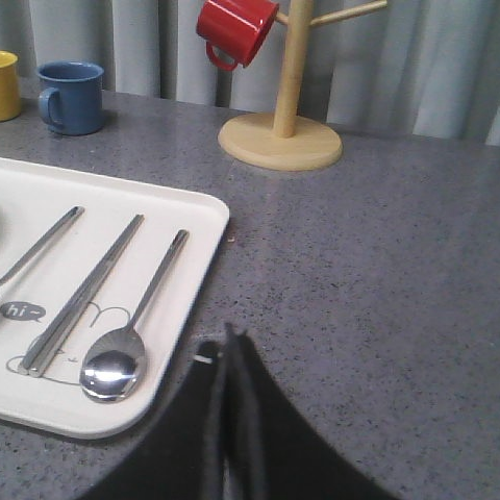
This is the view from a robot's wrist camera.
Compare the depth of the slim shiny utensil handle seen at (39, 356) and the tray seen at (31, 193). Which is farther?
the tray
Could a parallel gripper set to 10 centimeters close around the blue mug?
yes
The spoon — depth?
~30.8 centimeters
